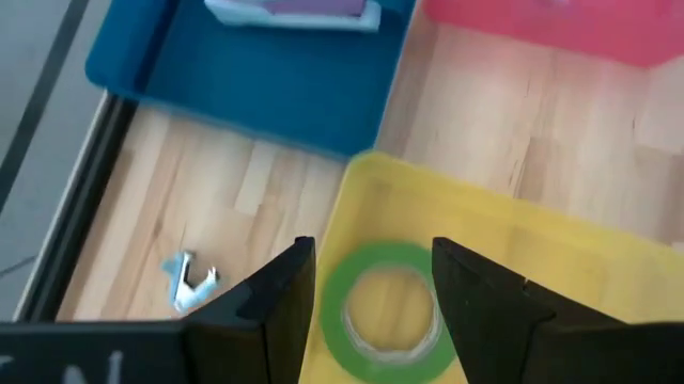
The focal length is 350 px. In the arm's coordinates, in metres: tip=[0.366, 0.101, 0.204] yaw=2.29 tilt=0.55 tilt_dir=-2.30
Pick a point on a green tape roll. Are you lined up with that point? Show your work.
Green tape roll: at (383, 255)
Where the gripper would land: (374, 261)
Gap right in the image: about 0.007 m
Gap up in the image: about 0.006 m
Image right, in the arm's axes = (cos(yaw), sin(yaw)) = (cos(2.29), sin(2.29)) = (-0.659, 0.752)
Image up, in the arm's axes = (-sin(yaw), cos(yaw)) = (-0.752, -0.659)
Move = gap right * image right + gap up * image up = 0.007 * (-0.659, 0.752) + 0.006 * (-0.752, -0.659) = (-0.009, 0.001) m
New position = tip + move = (0.366, 0.101) + (-0.009, 0.001) = (0.357, 0.102) m
Distance to move = sqrt((-0.009)^2 + 0.001^2) = 0.009 m
Lined up (within 0.02 m)? 0.009 < 0.02, so yes
